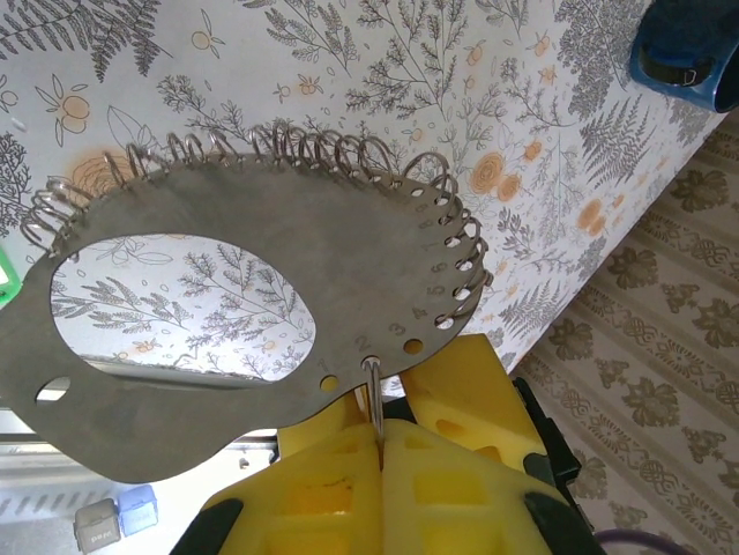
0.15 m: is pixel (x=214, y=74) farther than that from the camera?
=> Yep
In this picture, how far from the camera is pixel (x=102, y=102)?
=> Approx. 0.214 m
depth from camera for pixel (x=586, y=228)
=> Approx. 0.557 m
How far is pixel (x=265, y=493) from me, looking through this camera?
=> Approx. 0.065 m
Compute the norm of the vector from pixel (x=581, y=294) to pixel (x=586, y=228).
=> Approx. 0.184 m
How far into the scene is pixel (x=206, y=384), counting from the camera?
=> Approx. 0.359 m
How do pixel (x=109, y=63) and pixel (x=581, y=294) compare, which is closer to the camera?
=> Pixel (x=109, y=63)
